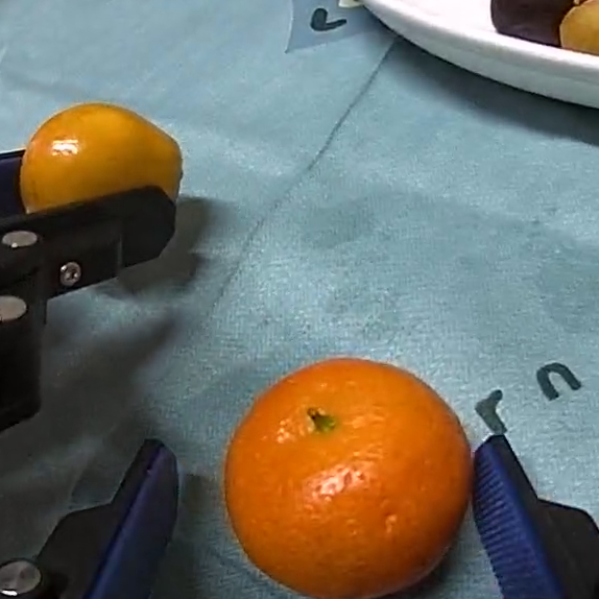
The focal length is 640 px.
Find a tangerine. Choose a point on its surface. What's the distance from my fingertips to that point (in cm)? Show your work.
Where the fingertips would meet: at (334, 467), depth ~ 12.9 cm
Tangerine: at (348, 479), depth ~ 9.7 cm
Forward = object depth - fingertip depth = 9.7 - 12.9 = -3.2 cm
Right of the fingertips ~ 0.2 cm
Down from the fingertips ~ -0.7 cm
Distance = sqrt(forward**2 + right**2 + down**2) = sqrt((-3.2)**2 + 0.2**2 + (-0.7)**2) = 3.3 cm
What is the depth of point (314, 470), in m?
0.10
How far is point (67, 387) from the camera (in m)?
0.16
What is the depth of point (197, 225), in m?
0.18
